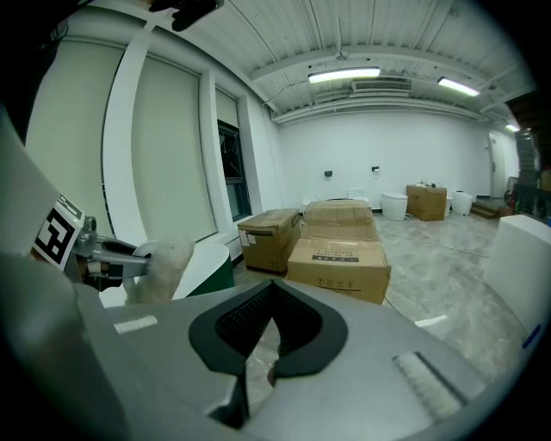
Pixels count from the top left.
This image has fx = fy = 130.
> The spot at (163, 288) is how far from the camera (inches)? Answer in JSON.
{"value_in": 5.2}
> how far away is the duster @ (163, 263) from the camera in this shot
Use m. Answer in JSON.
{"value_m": 0.139}
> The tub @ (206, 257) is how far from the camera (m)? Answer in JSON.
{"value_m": 0.778}
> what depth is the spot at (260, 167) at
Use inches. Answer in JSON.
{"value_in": 81.4}
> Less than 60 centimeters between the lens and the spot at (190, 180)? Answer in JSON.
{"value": false}
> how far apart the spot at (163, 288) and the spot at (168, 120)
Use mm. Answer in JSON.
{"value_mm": 1525}
